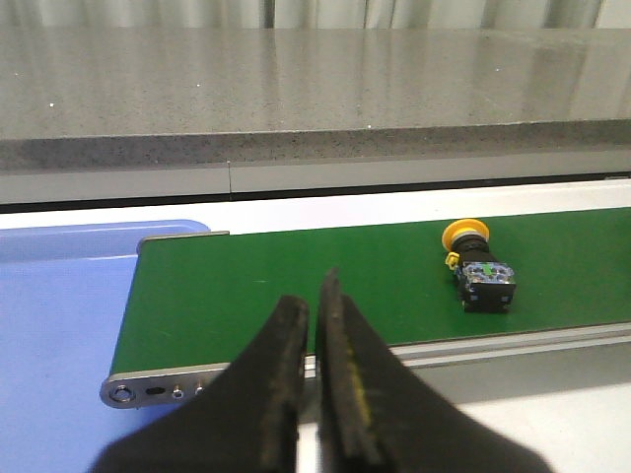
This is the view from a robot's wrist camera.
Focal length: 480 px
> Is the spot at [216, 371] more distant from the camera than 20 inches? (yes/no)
No
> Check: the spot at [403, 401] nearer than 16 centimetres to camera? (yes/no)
Yes
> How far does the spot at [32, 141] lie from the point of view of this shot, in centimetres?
54.6
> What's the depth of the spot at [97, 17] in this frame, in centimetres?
107.9
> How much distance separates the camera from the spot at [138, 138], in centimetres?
56.4
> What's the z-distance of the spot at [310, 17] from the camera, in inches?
45.0
